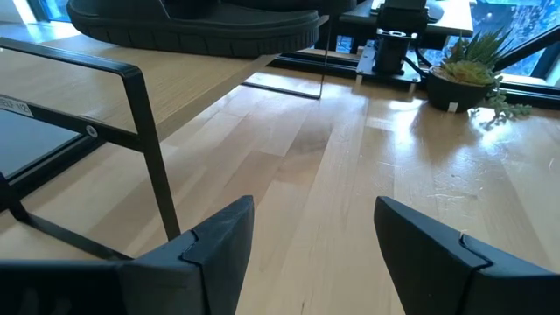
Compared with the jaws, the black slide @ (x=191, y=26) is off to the left.
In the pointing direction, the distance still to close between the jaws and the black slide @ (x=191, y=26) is 18 centimetres.
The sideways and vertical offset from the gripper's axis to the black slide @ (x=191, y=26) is 9 centimetres to the left and 8 centimetres up.
